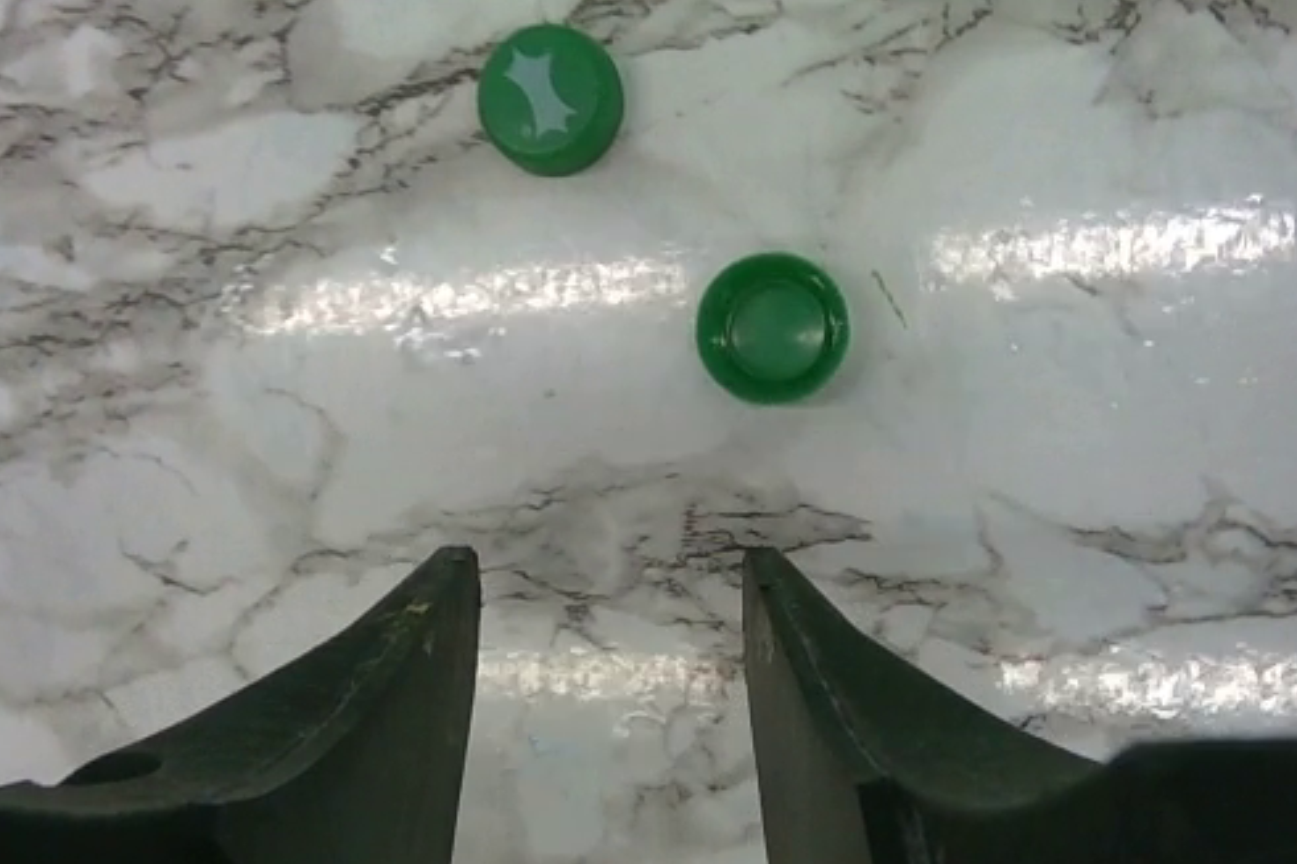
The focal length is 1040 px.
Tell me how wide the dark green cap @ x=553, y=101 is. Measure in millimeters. 30 millimeters
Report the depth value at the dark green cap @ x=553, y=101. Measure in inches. 8.3 inches
